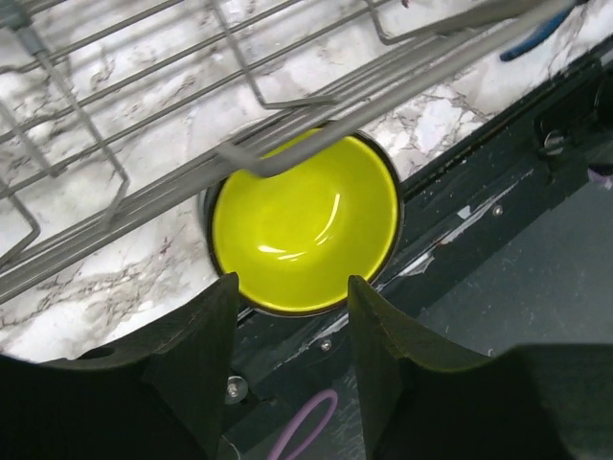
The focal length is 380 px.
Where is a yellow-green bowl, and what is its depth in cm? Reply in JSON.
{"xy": [311, 225], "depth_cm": 26.8}
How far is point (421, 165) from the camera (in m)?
0.372
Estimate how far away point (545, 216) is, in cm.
44.8
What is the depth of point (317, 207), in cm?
26.5
